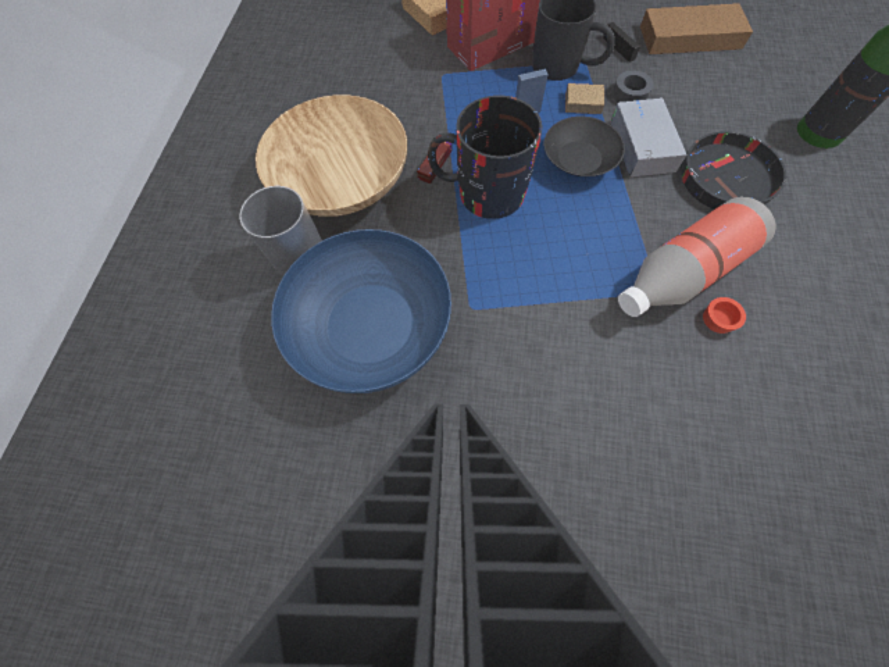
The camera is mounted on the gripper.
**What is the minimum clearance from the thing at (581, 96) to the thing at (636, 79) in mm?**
17 mm

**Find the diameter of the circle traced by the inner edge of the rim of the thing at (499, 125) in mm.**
88 mm

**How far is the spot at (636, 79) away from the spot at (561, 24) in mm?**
142 mm

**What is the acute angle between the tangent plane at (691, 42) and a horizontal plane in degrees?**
89°

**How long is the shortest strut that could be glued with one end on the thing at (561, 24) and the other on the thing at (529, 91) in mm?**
59 mm

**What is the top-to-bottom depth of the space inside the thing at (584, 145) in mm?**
21 mm

